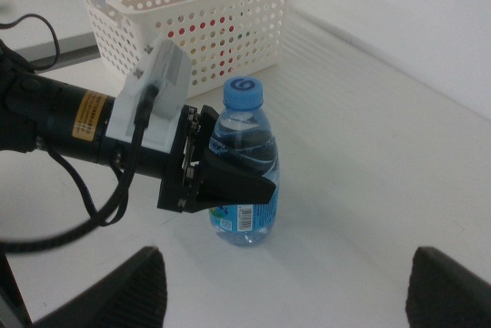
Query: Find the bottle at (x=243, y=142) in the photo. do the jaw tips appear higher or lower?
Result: lower
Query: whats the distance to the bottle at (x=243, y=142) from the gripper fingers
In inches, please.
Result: 8.0 inches
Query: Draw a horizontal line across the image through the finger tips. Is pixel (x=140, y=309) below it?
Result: yes
